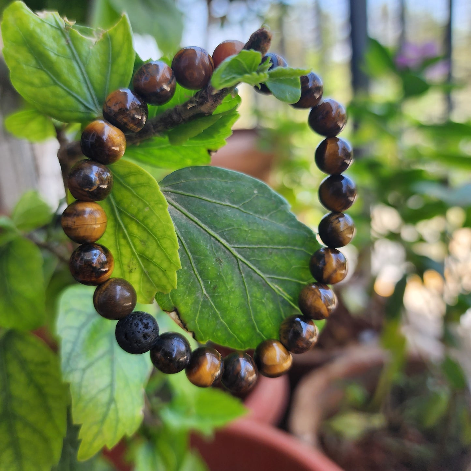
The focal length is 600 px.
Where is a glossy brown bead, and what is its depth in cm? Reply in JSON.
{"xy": [83, 221], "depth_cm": 10.9}
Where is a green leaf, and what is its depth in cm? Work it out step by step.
Pixel: (235, 256)
Opposite edges: (215, 168), (255, 346)
Size in pixels = sqrt((255 - 215)**2 + (346 - 168)**2) = 182 px
Physical size ~ 3.7 cm
Depth = focal length * physical size / size in pixels = 600 * 3.7 / 182 = 12.2 cm
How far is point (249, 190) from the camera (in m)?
0.125
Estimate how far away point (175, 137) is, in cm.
11.8
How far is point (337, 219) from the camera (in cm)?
12.8
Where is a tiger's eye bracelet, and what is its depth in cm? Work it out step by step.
Pixel: (124, 295)
Opposite edges: (155, 63), (251, 385)
Size in pixels = sqrt((251 - 155)**2 + (385 - 63)**2) = 336 px
Physical size ~ 6.5 cm
Depth = focal length * physical size / size in pixels = 600 * 6.5 / 336 = 11.6 cm
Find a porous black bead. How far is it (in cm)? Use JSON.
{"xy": [137, 332], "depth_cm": 11.4}
